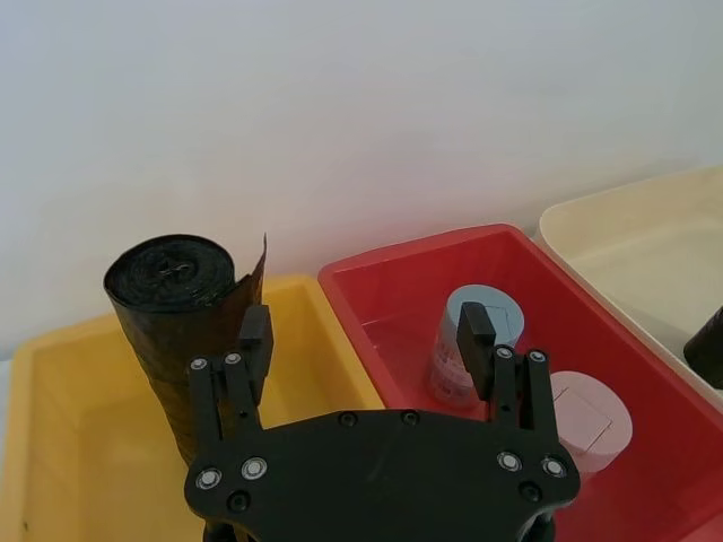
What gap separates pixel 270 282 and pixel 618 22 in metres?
0.344

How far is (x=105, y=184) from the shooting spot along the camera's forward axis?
25.8 cm

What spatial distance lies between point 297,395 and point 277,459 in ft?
0.736

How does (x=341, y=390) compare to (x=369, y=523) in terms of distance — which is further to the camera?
(x=341, y=390)

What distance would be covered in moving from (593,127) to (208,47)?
0.354 metres

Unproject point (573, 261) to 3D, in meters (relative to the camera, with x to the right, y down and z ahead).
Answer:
(0.224, -0.012, 0.466)

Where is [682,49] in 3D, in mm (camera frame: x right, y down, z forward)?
(294, -204, 402)

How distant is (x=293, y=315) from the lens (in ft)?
1.084

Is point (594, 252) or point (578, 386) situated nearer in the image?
point (578, 386)

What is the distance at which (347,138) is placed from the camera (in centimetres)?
31.2

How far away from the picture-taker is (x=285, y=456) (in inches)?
4.47

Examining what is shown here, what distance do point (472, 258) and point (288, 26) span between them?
234 mm

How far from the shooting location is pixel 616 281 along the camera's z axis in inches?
18.32

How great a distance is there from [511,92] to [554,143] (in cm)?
8.7

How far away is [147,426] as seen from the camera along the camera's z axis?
0.303 m

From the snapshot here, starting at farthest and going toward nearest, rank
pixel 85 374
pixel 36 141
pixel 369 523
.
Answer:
1. pixel 85 374
2. pixel 36 141
3. pixel 369 523

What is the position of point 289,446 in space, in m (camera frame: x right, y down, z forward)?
(-0.019, 0.046, 0.116)

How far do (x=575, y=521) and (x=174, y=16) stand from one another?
378 mm

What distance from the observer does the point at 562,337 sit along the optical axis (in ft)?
1.192

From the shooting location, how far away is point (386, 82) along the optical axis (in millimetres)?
300

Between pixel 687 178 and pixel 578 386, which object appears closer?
pixel 578 386

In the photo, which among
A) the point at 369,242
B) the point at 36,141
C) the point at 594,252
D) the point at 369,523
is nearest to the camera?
the point at 369,523

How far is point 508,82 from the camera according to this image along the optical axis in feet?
1.136
